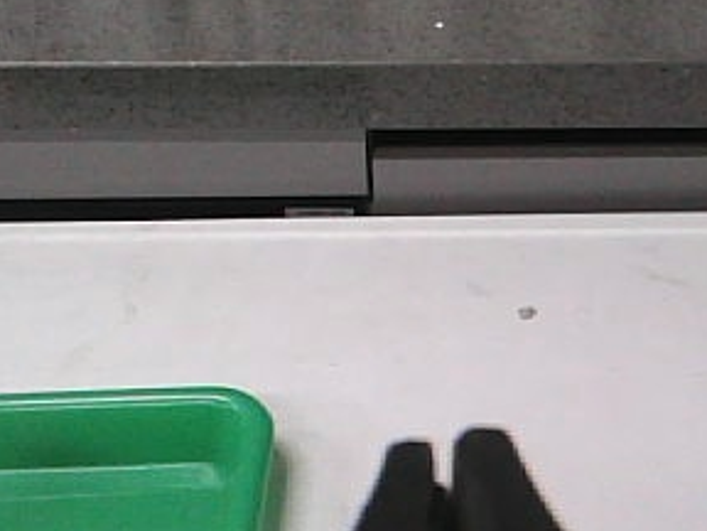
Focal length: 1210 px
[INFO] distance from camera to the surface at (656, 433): 52.1 cm
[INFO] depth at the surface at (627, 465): 50.5 cm
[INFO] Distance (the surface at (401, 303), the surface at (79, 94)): 20.1 cm
